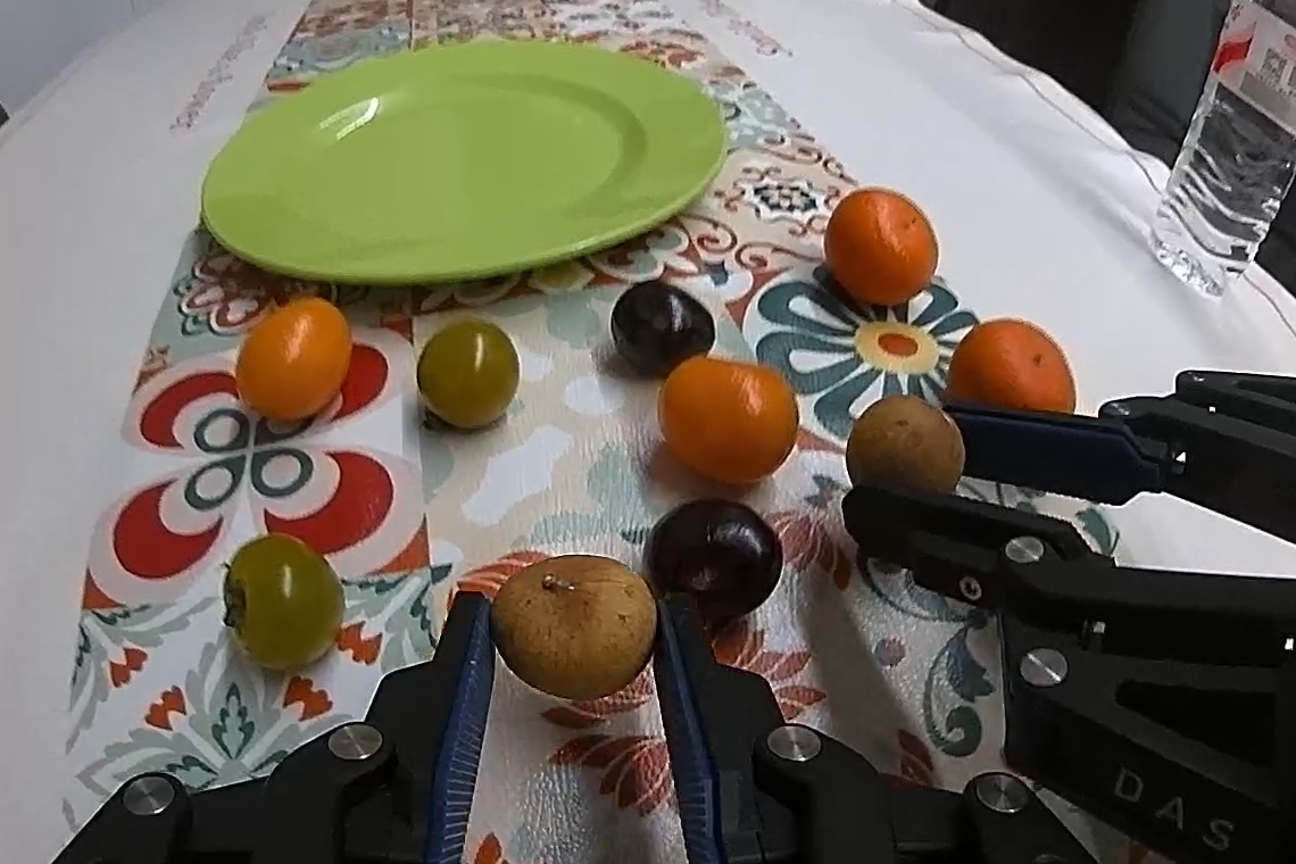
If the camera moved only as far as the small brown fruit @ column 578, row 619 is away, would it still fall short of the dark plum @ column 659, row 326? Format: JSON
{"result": "yes"}

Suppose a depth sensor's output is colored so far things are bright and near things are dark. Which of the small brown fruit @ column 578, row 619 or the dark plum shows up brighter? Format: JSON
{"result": "the dark plum"}

